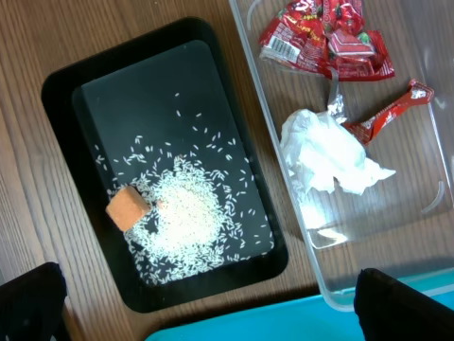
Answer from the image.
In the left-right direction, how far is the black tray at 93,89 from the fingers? 13.0 cm to the left
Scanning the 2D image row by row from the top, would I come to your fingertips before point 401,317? yes
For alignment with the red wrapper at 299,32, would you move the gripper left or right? right
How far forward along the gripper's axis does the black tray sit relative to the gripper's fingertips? 27.2 cm
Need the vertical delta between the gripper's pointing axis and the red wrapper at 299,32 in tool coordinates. 6.2 cm up
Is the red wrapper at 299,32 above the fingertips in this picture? yes
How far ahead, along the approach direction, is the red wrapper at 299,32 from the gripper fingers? 25.7 cm
